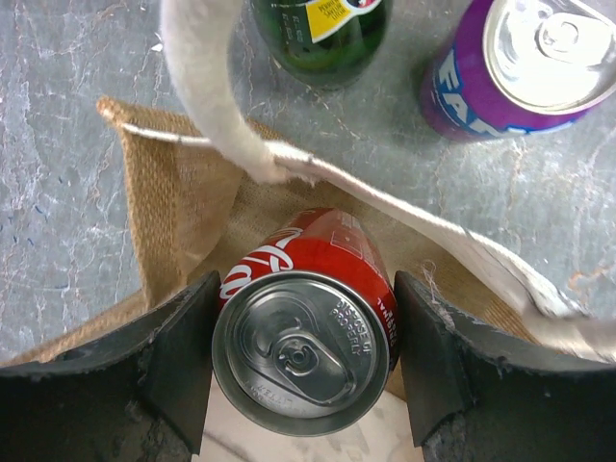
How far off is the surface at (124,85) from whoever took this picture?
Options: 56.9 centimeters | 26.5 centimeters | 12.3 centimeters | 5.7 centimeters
26.5 centimeters
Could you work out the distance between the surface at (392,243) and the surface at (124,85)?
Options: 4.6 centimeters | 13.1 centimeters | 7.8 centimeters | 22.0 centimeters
22.0 centimeters
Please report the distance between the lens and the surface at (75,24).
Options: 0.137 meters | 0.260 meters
0.260 meters
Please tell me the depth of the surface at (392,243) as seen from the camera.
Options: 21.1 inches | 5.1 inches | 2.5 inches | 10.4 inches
10.4 inches
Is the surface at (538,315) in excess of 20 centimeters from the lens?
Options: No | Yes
No
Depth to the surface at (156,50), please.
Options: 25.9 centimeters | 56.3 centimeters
25.9 centimeters
